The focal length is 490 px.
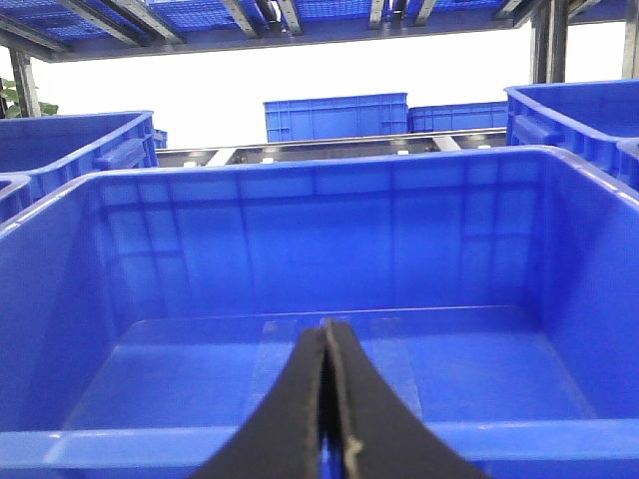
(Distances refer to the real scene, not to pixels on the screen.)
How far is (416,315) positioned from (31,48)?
183.8 centimetres

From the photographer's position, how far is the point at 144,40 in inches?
69.60

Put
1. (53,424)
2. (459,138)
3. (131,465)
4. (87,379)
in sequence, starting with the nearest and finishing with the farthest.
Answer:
(131,465) → (53,424) → (87,379) → (459,138)

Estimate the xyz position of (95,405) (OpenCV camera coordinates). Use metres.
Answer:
(-0.180, 0.140, 0.391)

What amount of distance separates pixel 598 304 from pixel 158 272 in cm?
37.1

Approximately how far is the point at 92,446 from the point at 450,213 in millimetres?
335

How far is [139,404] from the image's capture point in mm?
390

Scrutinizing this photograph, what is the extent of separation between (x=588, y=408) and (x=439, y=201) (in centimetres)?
19.3

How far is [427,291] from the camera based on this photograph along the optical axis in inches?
18.36

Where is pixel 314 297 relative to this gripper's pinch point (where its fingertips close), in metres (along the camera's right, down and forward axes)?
(-0.010, 0.035, 0.356)

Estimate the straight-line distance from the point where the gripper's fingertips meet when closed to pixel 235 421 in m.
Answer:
0.28

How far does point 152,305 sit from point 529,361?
0.35m

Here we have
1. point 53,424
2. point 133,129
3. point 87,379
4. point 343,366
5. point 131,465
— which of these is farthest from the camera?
point 133,129

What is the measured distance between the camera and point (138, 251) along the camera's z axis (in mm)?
462

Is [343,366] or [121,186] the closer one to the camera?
[343,366]

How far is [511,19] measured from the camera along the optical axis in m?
1.70

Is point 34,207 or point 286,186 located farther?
point 286,186

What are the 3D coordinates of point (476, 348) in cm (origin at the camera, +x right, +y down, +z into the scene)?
(13.1, 10.2, 42.0)

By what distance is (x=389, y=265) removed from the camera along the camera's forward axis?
45.7cm

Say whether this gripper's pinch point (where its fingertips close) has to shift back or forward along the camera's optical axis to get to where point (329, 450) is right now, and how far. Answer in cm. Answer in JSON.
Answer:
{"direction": "back", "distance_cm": 1.7}

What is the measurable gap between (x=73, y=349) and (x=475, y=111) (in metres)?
1.45

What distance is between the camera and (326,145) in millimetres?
1037

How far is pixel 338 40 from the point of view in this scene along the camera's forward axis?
1.75 m

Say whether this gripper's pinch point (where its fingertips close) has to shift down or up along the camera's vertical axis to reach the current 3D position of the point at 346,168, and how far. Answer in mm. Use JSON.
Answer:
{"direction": "up", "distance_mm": 84}

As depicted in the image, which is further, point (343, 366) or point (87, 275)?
point (87, 275)

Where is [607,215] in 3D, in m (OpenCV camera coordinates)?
(0.188, -0.009, 0.327)

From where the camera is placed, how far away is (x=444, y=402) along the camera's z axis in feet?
1.22
